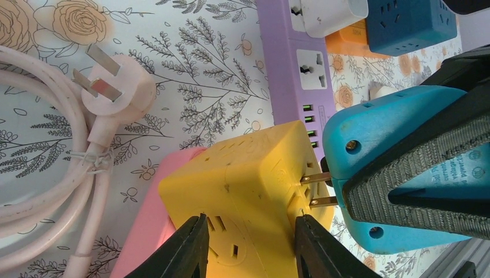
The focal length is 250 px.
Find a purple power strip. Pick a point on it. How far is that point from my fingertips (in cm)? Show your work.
Where the fingertips would meet: at (250, 229), depth ≈ 9.5 cm
Purple power strip: at (283, 40), depth ≈ 20.4 cm
Ahead = object depth - fingertip depth = 20.4 - 9.5 = 10.9 cm
Right of the fingertips ≈ 2.9 cm
Down from the fingertips ≈ -11.4 cm
Total distance = √(ahead² + right² + down²) = √(10.9² + 2.9² + (-11.4)²) = 16.0 cm
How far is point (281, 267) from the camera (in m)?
0.10
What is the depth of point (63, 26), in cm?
14.2
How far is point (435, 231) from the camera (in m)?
0.10
